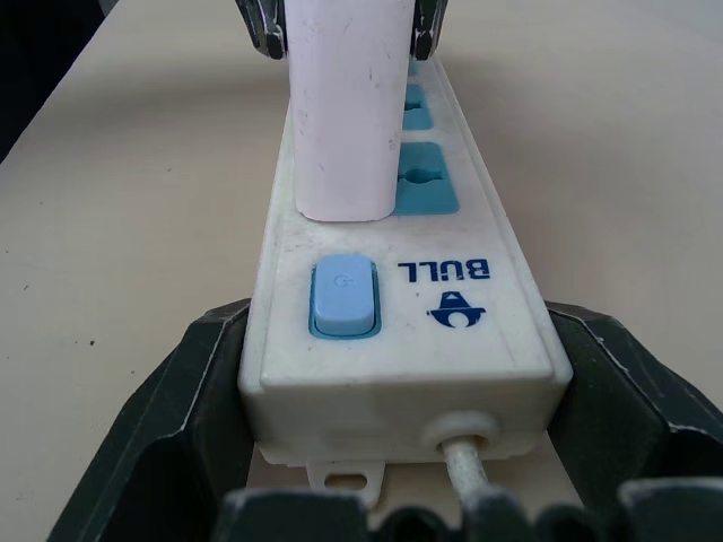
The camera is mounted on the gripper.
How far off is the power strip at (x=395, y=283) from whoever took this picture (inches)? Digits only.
3.3
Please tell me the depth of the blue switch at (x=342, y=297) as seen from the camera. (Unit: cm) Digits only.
7.8
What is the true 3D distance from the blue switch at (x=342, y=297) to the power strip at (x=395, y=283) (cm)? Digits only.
1.2
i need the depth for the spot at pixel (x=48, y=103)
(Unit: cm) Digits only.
22.3
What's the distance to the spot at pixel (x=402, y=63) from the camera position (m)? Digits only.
0.077
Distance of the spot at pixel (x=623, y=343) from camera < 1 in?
No.
